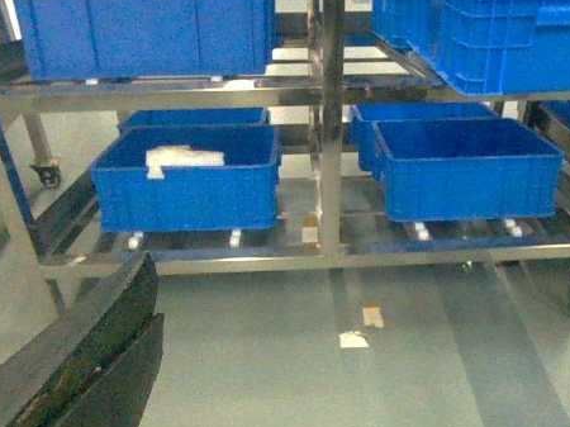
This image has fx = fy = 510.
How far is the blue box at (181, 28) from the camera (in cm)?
92.7
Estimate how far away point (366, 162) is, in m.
1.57
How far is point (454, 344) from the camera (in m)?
1.27
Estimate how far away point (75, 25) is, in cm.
92.7
